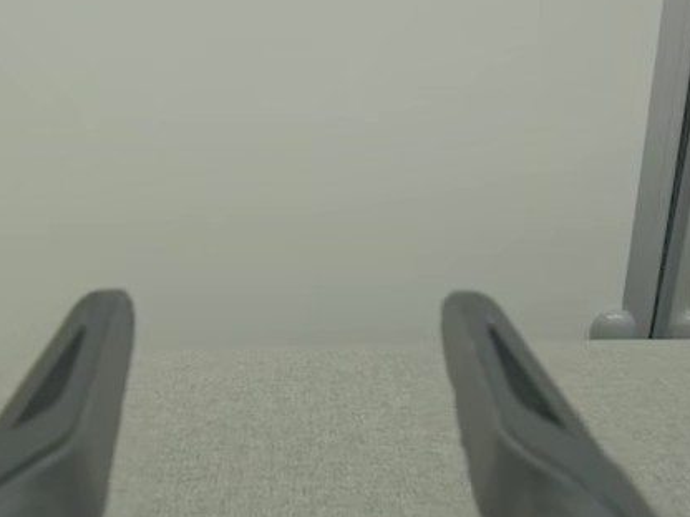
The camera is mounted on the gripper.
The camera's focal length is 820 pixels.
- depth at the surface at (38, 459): 7.6 cm.
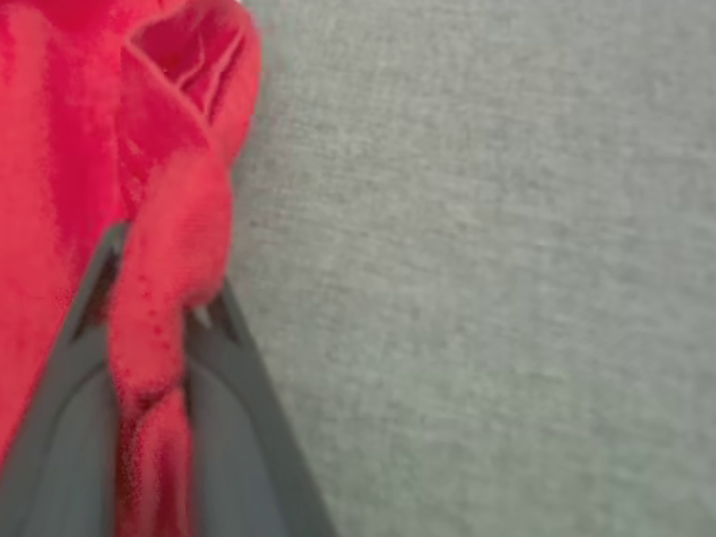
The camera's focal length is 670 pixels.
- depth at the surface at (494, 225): 13.1 cm.
